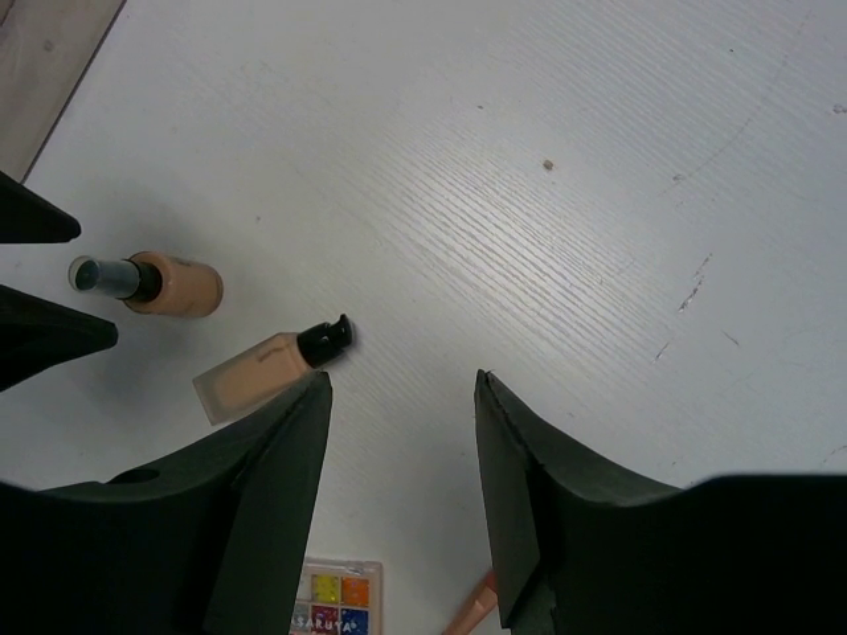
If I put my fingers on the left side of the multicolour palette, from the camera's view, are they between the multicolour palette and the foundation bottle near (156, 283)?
yes
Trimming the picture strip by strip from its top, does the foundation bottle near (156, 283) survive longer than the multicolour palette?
no
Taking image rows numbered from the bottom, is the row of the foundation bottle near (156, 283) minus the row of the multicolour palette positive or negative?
positive
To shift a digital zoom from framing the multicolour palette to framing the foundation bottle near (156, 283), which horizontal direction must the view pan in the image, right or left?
left
